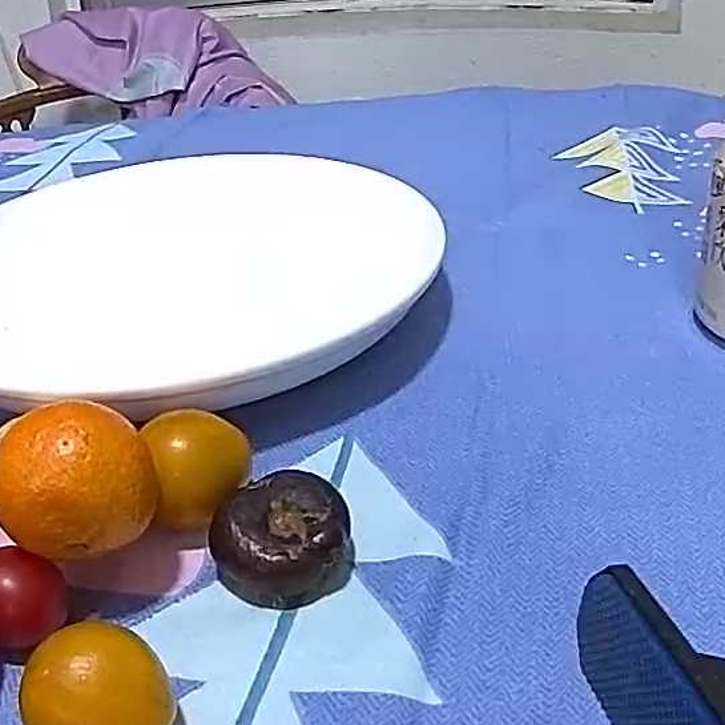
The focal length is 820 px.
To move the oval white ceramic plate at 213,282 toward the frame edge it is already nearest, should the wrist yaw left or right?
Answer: right
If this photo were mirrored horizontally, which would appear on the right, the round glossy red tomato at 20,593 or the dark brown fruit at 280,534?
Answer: the round glossy red tomato
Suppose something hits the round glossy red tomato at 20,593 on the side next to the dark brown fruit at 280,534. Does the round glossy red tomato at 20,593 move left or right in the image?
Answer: left
